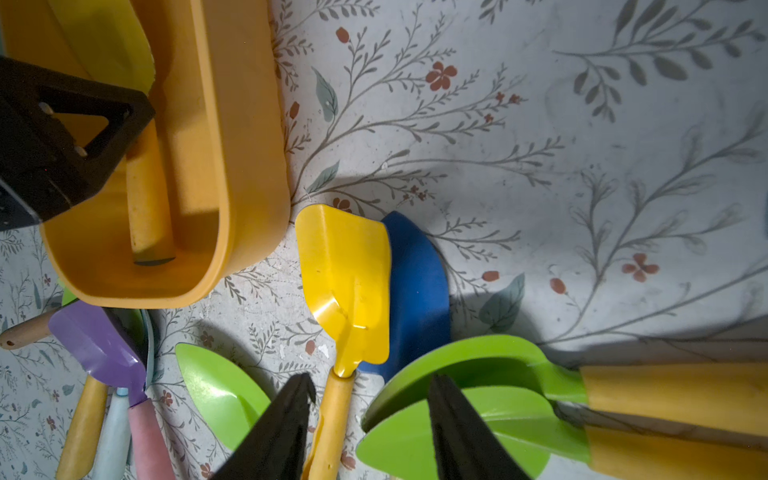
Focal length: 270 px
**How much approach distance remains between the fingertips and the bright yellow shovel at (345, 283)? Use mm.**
78 mm along the approach axis.

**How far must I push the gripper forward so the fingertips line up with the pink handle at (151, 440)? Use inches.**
The pink handle at (151, 440) is 3 in ahead.

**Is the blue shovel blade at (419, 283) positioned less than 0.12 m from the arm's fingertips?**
yes

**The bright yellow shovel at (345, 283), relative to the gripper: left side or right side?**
Looks like left.

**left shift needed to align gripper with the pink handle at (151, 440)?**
yes

